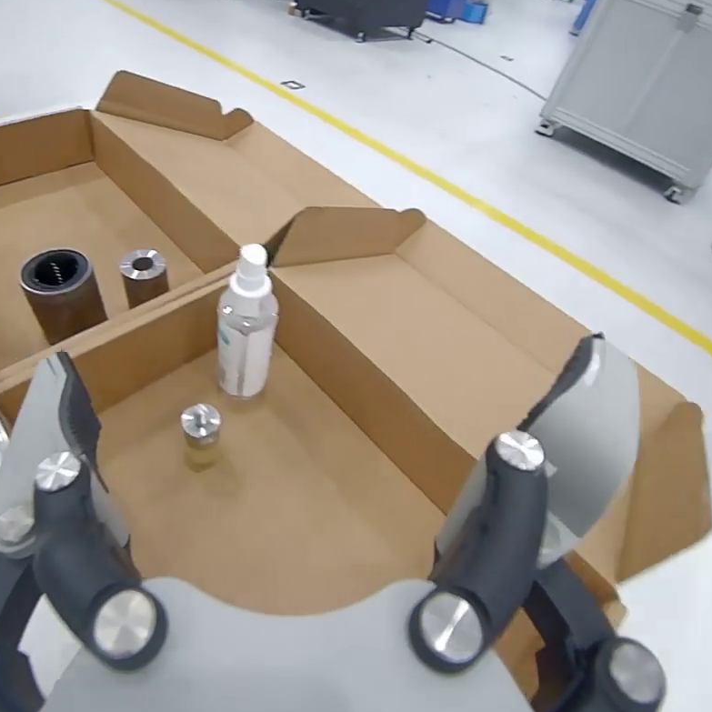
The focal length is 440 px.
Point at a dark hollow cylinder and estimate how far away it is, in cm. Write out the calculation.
Pixel: (56, 290)
Edges: (30, 307), (95, 277)
Size in pixels = sqrt((95 - 30)^2 + (307 - 277)^2) = 72 px
Real size: about 4.9 cm
Distance from the camera = focal length * real size / size in pixels = 440 * 4.9 / 72 = 29.9 cm
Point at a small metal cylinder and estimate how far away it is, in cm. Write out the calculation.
Pixel: (146, 275)
Edges: (124, 282), (167, 270)
Size in pixels = sqrt((167 - 124)^2 + (282 - 270)^2) = 45 px
Real size: about 3.6 cm
Distance from the camera = focal length * real size / size in pixels = 440 * 3.6 / 45 = 35.2 cm
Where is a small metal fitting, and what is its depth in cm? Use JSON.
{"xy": [203, 433], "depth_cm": 28.9}
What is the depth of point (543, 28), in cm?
562.1
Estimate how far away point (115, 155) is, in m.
0.49
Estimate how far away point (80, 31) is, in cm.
256.7
